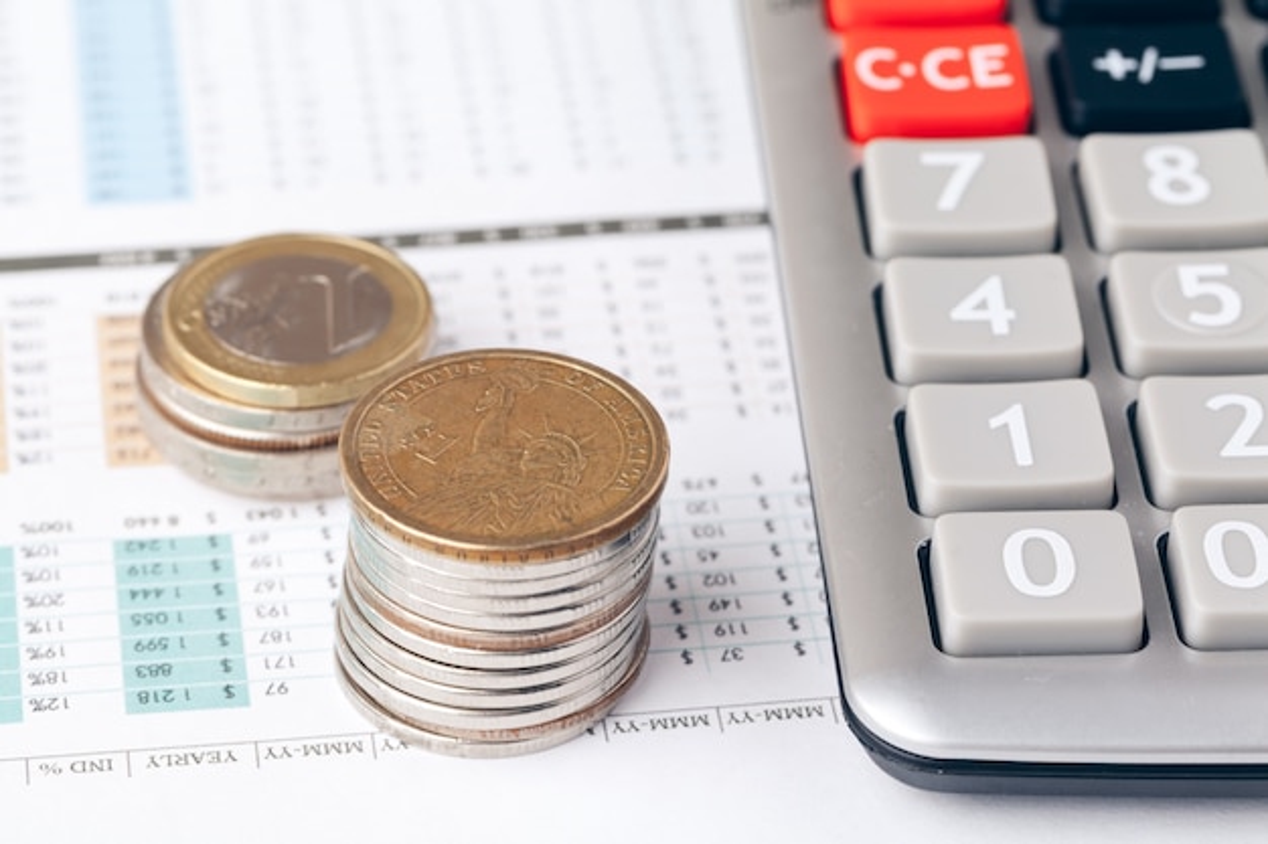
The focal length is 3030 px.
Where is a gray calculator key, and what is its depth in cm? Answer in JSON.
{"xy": [1036, 583], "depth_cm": 24.6}
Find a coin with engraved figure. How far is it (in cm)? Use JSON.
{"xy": [503, 456], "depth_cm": 24.3}
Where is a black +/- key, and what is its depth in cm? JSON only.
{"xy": [1147, 79], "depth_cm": 28.6}
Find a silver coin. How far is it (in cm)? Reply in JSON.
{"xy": [485, 717], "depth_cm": 24.7}
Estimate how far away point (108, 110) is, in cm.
31.3
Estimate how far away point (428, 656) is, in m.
0.245
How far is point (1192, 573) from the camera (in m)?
0.247
